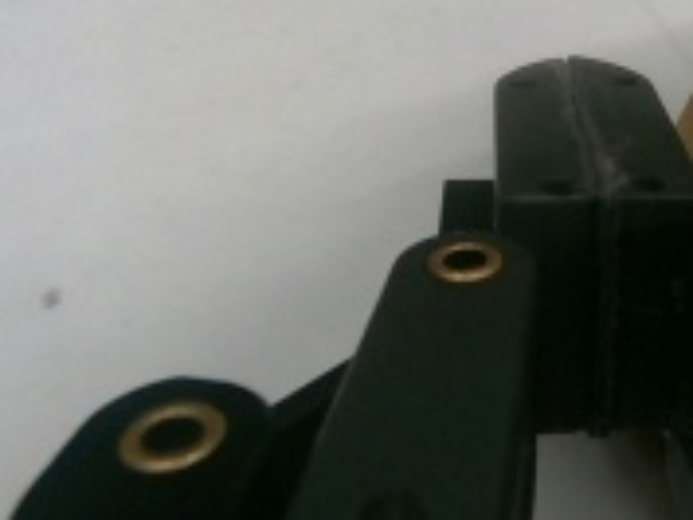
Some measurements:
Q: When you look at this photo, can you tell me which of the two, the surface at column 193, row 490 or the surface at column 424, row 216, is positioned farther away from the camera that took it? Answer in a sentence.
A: That would be the surface at column 424, row 216.
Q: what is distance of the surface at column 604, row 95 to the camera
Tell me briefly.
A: 10.4 centimeters from the camera.
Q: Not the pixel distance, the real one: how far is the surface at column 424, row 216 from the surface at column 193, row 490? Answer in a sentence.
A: That's roughly 7.8 centimeters.
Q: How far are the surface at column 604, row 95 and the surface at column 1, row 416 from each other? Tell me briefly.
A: Looks like 9.1 centimeters.
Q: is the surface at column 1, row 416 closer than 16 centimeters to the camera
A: yes
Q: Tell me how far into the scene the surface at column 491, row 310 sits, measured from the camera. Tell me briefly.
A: Depth: 7.2 centimeters.
